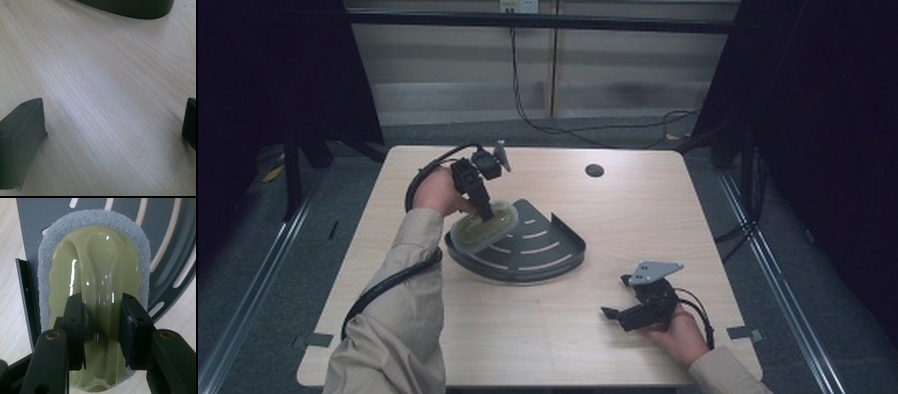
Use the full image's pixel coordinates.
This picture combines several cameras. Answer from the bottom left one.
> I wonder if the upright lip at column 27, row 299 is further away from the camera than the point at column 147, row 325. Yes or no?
Yes
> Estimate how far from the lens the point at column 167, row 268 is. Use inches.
9.0 in
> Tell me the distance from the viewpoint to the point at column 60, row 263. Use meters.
0.107 m
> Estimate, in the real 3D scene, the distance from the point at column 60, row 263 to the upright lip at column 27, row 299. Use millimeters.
96 mm
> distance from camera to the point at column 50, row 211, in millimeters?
203 mm
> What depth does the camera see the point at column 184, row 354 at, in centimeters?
6.4 cm
